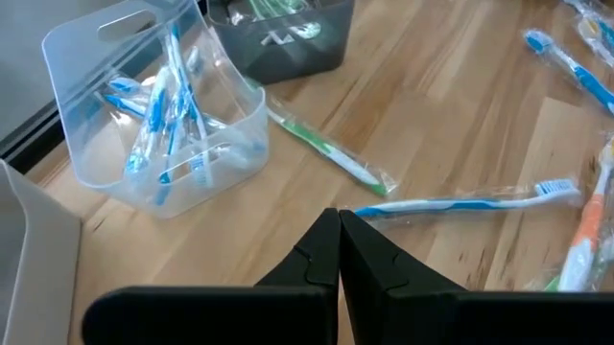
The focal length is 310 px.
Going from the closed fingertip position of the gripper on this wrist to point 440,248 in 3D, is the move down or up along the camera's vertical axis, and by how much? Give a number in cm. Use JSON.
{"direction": "down", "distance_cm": 3.9}

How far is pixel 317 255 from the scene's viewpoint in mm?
72

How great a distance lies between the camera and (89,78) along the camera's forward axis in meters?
0.312

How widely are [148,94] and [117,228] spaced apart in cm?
13.8

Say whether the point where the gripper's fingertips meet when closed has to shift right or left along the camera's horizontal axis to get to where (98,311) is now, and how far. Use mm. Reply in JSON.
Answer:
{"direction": "left", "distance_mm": 34}

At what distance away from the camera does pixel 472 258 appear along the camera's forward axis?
23.9cm

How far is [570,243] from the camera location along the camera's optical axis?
0.240 metres

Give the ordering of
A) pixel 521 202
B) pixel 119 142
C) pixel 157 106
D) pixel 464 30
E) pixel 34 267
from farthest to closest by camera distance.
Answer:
pixel 464 30
pixel 119 142
pixel 157 106
pixel 521 202
pixel 34 267

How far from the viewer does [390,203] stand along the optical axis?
257 millimetres

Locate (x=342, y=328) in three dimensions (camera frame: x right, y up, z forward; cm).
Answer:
(2.4, -10.9, 22.1)

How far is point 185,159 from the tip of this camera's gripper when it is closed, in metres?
0.166

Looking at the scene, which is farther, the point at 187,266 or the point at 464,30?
the point at 464,30

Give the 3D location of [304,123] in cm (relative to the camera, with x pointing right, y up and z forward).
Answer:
(-0.4, 5.2, 31.1)

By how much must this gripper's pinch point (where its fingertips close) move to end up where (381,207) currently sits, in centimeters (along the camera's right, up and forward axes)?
(4.9, -0.7, 14.6)

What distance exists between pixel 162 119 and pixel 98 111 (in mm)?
98

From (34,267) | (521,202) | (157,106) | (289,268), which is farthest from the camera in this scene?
(157,106)

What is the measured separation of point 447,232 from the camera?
0.250 meters

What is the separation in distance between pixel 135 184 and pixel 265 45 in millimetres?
171

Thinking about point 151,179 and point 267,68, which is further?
point 267,68

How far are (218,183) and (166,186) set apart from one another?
4.2cm

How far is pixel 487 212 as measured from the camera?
0.841ft

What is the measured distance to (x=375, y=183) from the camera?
26.9 centimetres

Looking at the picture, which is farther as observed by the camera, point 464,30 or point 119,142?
point 464,30

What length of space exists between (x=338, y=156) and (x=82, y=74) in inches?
10.46

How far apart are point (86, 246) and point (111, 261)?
0.029m

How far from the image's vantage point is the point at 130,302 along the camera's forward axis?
3.4cm

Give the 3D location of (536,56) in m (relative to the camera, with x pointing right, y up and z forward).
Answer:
(0.252, 0.132, 0.340)
